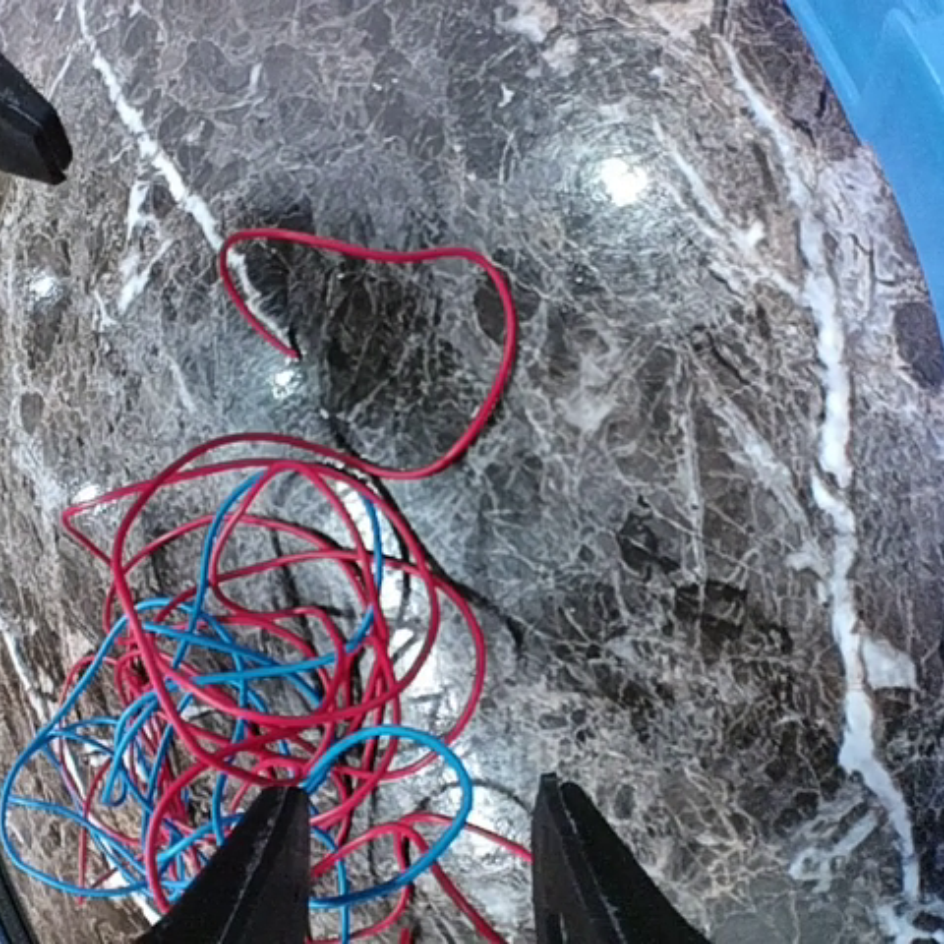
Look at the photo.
1. Must the end effector translate rightward to align with the blue bin near (937,79)?
yes
2. Which vertical adjustment, up or down in the camera picture, aims the jaws straight at the blue bin near (937,79)?
up
